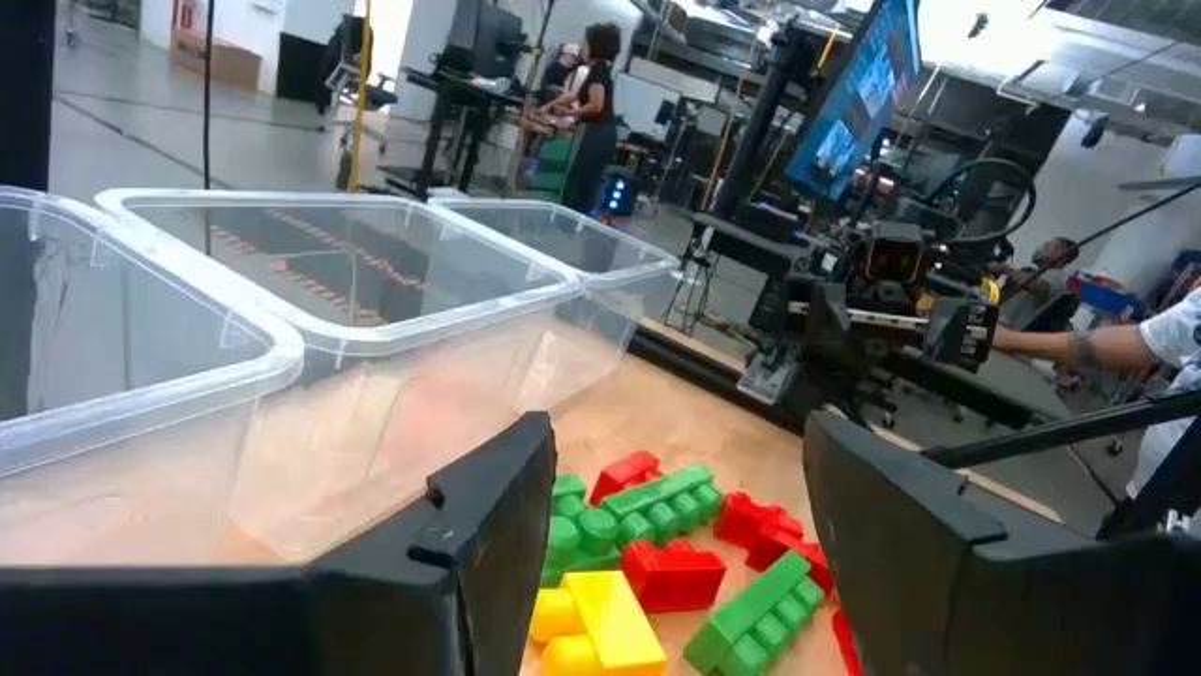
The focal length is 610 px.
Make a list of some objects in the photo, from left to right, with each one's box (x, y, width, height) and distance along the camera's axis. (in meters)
1. clear plastic bin: [0, 188, 302, 377]; 0.309 m
2. clear plastic bin: [98, 192, 486, 368]; 0.300 m
3. cardboard box: [169, 28, 92, 64]; 4.490 m
4. clear plastic bin: [432, 197, 247, 210]; 0.541 m
5. yellow toy block: [531, 571, 135, 105]; 0.328 m
6. red toy block: [589, 451, 73, 56]; 0.483 m
7. green toy block: [600, 464, 122, 82]; 0.434 m
8. red toy block: [621, 539, 105, 73]; 0.394 m
9. green toy block: [685, 550, 139, 126]; 0.368 m
10. red toy block: [715, 492, 88, 58]; 0.488 m
11. red toy block: [747, 524, 56, 49]; 0.467 m
12. computer monitor: [786, 0, 135, 201]; 1.238 m

